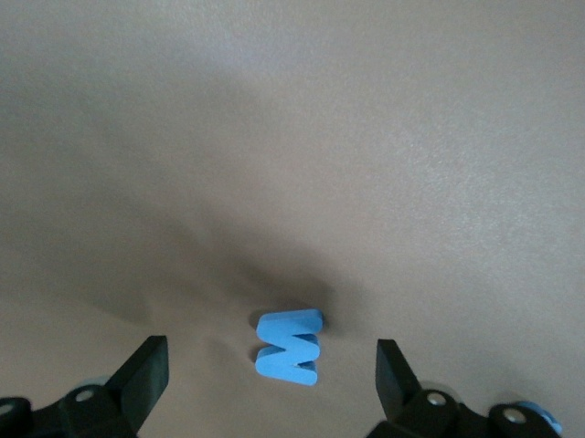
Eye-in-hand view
**Question:** Estimate the camera's range to point x=559, y=293. Use mm.
**Answer:** 172

**Question:** I'd like the distance from the camera to point x=272, y=213. Use mm.
**Answer:** 164

**Question:** Given 300 millimetres, is point x=54, y=230 nearer the camera than that? True or false?
**Answer:** True

**Question:** Which of the two, point x=341, y=338 or point x=134, y=409, is further from the camera?
**Answer:** point x=341, y=338

**Question:** Estimate the camera's range to point x=317, y=301. Use mm.
**Answer:** 174

